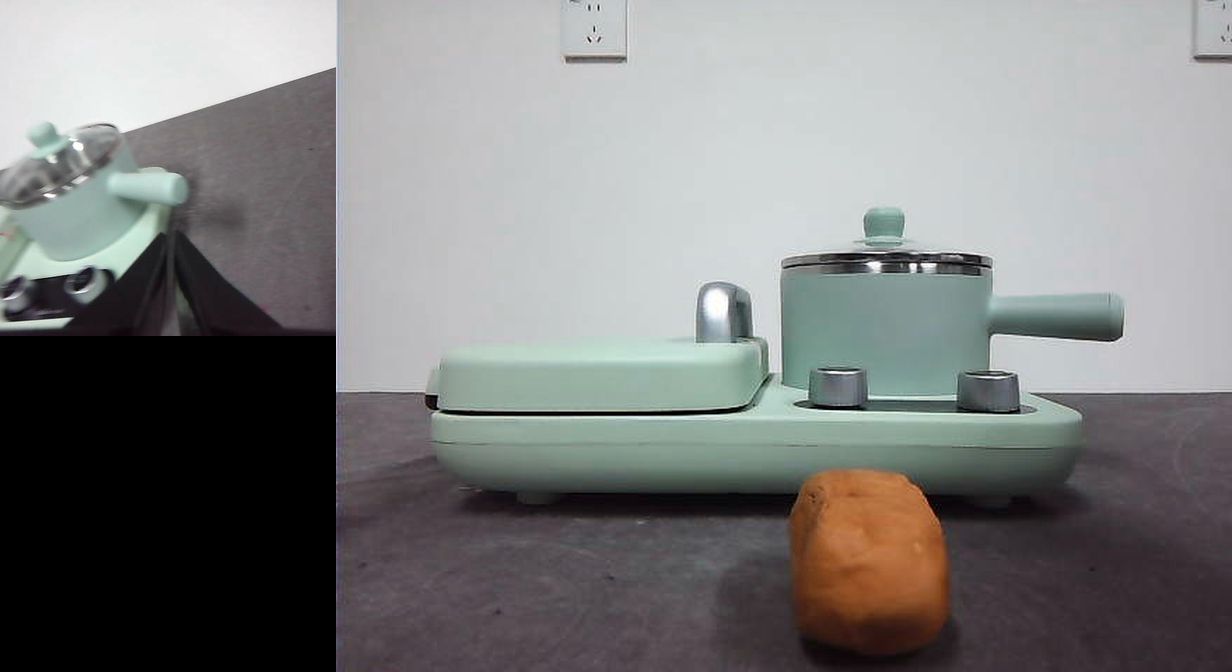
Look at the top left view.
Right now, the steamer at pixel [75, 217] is 22 cm from the gripper tips.
